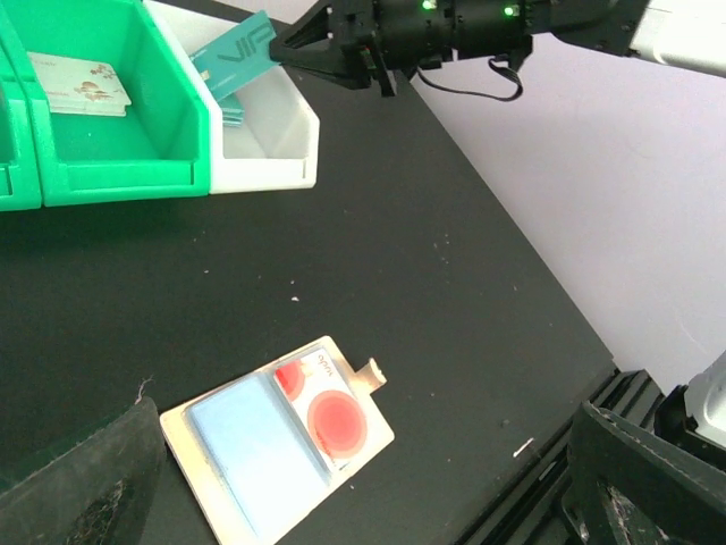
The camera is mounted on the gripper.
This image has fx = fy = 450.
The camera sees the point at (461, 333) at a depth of 502 mm.
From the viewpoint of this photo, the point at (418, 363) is 437 mm away.
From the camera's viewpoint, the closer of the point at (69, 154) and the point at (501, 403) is the point at (69, 154).
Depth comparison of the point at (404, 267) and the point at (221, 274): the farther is the point at (404, 267).
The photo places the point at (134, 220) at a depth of 351 mm.
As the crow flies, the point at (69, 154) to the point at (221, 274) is 149 mm.
